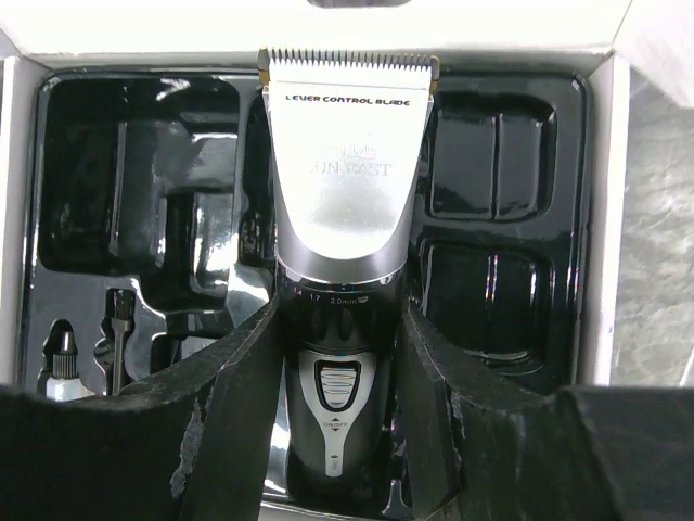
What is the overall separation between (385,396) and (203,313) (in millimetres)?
96

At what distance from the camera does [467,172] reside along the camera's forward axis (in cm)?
17.9

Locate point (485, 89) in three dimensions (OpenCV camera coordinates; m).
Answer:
(0.052, -0.068, 0.171)

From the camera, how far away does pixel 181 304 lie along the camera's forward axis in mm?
199

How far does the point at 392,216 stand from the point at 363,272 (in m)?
0.017

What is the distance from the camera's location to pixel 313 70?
0.102 m

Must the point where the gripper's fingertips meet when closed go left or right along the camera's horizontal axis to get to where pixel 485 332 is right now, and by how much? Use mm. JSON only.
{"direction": "right", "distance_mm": 59}

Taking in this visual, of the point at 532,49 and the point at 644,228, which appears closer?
the point at 532,49

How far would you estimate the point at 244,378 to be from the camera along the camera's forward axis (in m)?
0.097

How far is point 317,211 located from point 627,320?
0.184m

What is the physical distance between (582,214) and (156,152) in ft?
0.630

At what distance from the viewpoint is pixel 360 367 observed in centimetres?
13.3

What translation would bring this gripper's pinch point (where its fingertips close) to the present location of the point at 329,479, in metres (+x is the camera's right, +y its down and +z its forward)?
(-0.005, 0.069, 0.019)

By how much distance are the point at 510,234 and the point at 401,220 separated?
7.9cm

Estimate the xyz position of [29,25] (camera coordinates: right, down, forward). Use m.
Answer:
(-0.143, -0.102, 0.186)

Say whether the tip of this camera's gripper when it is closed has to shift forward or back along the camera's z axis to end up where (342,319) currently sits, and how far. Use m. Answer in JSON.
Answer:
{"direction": "back", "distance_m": 0.027}

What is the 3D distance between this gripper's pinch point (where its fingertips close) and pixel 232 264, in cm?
6.7

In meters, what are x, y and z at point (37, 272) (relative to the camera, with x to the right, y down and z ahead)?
(-0.154, 0.007, 0.204)

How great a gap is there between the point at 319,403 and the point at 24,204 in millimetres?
174

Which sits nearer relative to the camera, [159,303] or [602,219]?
[602,219]

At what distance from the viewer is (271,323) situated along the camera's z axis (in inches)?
4.93

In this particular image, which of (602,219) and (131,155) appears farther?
(131,155)

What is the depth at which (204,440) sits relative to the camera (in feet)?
0.239

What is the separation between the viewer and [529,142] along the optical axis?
174mm

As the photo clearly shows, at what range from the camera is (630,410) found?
3.2 cm

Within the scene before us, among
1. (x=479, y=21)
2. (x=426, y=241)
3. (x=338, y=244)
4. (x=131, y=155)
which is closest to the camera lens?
(x=338, y=244)

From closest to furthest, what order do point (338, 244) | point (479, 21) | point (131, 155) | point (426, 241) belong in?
1. point (338, 244)
2. point (479, 21)
3. point (426, 241)
4. point (131, 155)
